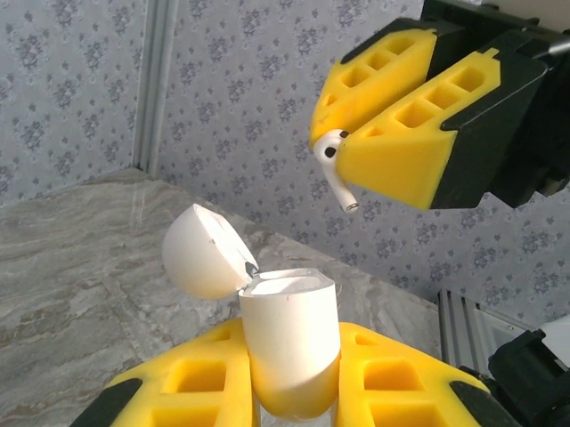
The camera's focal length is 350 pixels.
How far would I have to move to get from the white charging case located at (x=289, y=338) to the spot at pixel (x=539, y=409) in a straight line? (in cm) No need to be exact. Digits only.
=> 41
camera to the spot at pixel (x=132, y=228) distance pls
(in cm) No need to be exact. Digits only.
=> 59
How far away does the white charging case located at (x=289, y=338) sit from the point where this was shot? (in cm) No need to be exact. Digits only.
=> 7
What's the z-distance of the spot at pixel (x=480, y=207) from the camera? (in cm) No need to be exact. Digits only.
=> 64
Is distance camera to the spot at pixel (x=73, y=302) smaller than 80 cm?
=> Yep.
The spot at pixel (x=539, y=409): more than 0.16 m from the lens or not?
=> Yep.
